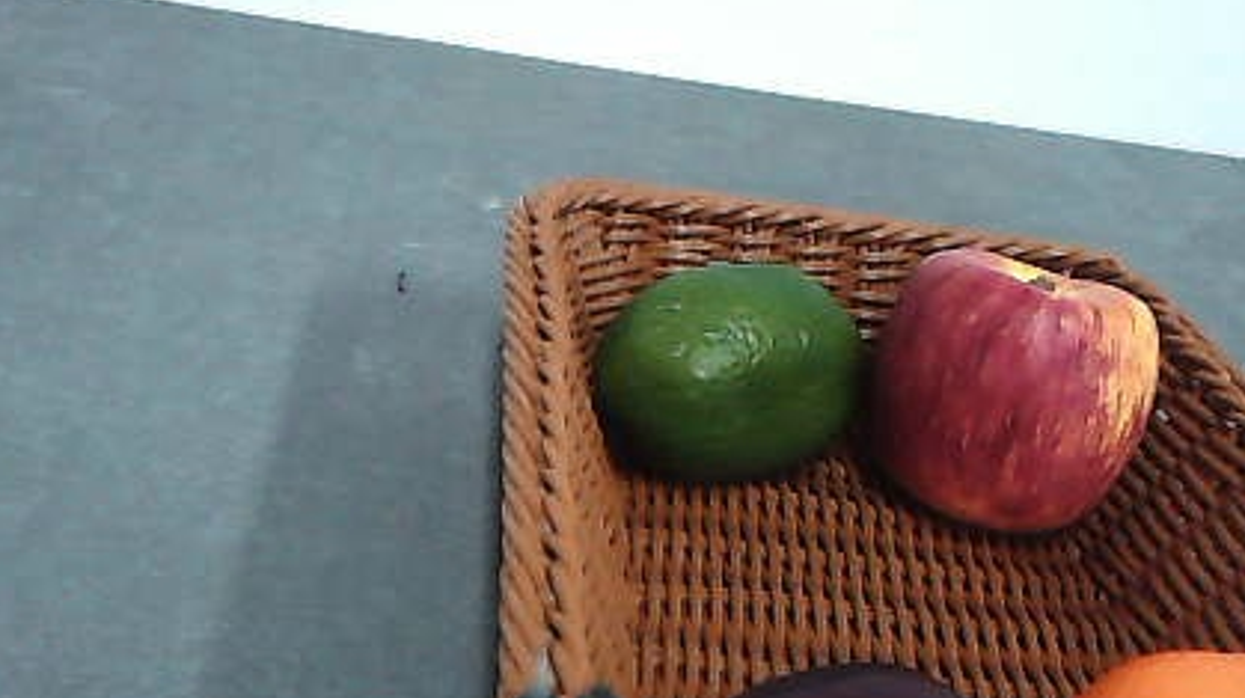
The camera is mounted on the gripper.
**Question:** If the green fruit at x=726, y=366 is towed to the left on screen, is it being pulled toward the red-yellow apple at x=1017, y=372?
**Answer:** No.

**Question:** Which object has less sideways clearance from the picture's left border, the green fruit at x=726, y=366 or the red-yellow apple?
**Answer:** The green fruit.

